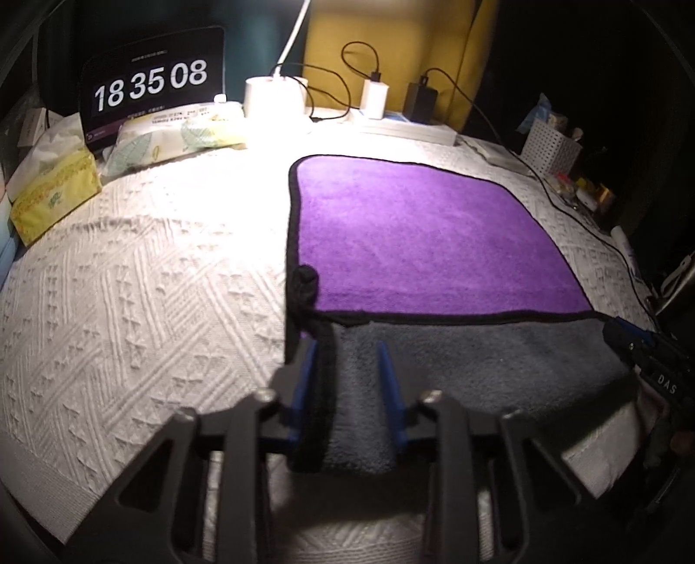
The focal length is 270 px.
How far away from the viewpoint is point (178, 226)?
17.7 centimetres

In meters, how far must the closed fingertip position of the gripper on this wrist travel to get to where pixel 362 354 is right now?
0.009

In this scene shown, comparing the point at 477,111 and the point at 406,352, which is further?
the point at 477,111

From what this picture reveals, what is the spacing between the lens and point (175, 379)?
4.38 inches

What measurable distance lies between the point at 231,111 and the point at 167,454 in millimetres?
362

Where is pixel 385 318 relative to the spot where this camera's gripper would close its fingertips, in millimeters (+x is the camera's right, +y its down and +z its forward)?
(23, -13, 19)

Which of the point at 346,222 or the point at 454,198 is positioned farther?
the point at 454,198

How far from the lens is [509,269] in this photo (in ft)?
0.662

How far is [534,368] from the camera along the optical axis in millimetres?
127

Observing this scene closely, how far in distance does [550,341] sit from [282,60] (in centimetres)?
45.7

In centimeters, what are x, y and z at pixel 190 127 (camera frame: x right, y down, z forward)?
(-17.1, -16.8, 22.1)

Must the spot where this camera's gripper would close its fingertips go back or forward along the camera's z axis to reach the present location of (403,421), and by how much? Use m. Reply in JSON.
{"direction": "back", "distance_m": 0.058}

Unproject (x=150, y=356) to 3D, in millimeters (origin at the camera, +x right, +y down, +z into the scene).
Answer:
(-108, 43, 114)

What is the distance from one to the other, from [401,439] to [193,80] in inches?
18.35

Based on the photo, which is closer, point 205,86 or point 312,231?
point 312,231

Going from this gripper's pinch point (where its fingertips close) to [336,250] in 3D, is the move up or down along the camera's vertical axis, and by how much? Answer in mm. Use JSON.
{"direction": "up", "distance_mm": 55}

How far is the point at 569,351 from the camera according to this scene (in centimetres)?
14.2

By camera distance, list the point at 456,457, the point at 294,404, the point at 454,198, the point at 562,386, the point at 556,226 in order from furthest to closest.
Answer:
the point at 556,226 → the point at 454,198 → the point at 562,386 → the point at 294,404 → the point at 456,457

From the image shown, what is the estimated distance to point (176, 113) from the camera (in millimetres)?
245

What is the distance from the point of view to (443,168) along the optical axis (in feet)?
1.064

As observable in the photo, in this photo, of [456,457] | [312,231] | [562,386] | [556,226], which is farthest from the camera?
[556,226]

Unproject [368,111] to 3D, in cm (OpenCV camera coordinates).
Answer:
(3.4, -25.4, 34.2)

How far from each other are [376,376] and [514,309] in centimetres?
12.6

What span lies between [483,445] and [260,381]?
0.342 feet

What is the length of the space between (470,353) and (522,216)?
23.9cm

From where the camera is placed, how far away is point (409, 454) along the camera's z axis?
2.59 inches

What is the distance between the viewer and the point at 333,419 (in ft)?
0.344
